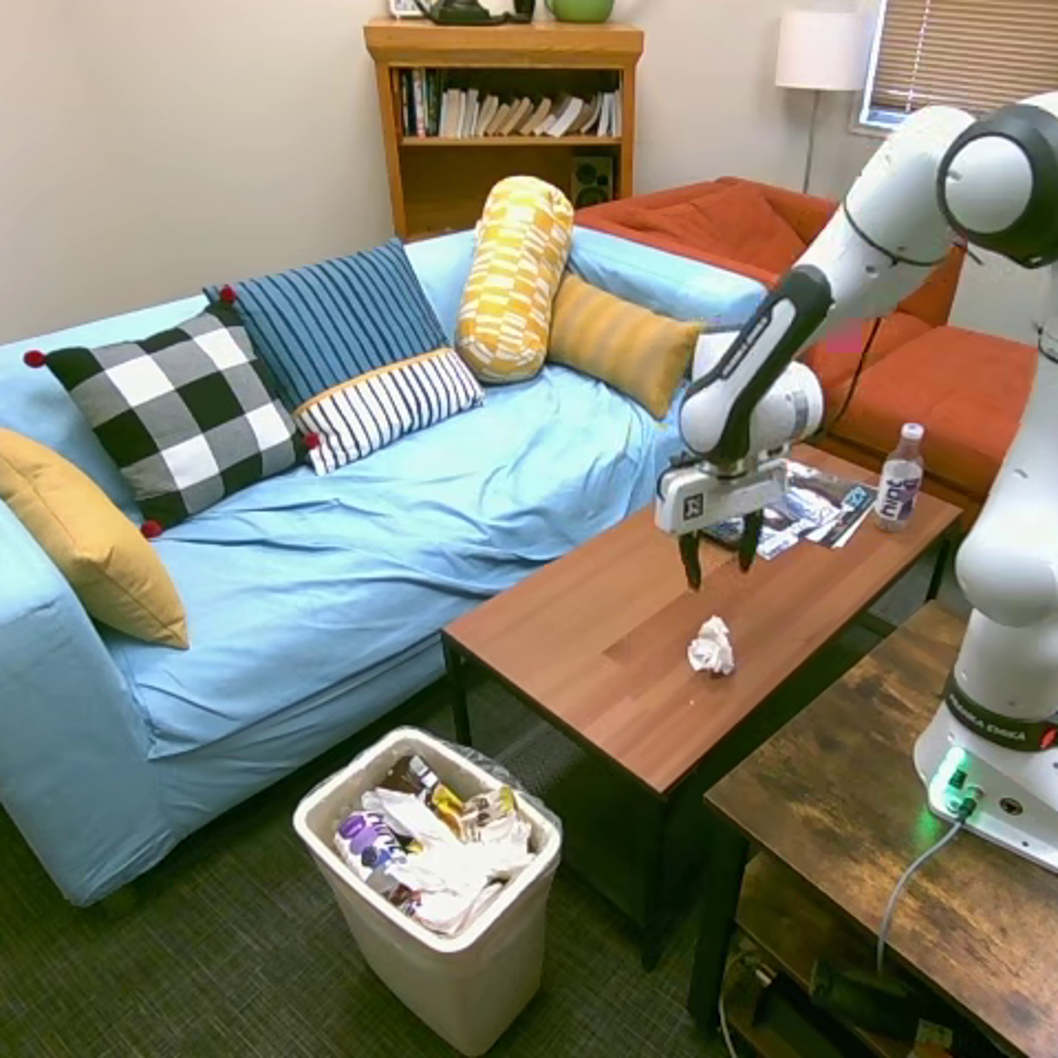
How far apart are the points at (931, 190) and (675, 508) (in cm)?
48.1
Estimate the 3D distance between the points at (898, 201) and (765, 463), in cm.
43.4
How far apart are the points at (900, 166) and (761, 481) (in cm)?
48.8
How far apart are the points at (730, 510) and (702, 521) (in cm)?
4.7
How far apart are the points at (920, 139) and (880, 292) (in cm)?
13.6
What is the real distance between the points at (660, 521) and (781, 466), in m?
0.186
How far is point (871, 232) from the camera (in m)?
0.788
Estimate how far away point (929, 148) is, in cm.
73.2
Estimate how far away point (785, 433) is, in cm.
99.2
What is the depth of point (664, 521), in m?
1.112
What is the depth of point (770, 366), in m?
0.879
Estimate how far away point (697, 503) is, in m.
1.118
